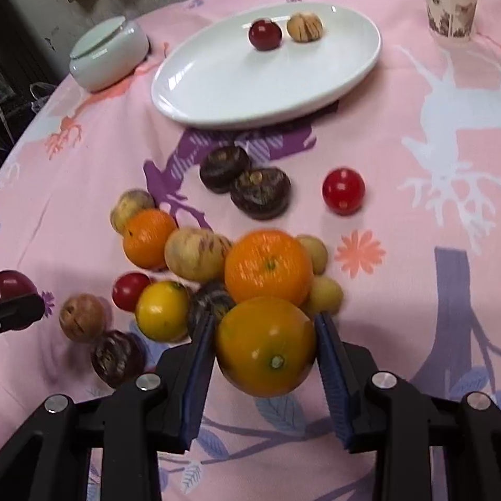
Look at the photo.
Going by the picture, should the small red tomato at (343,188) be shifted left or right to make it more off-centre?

right

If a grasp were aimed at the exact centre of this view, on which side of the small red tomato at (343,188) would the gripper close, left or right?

left

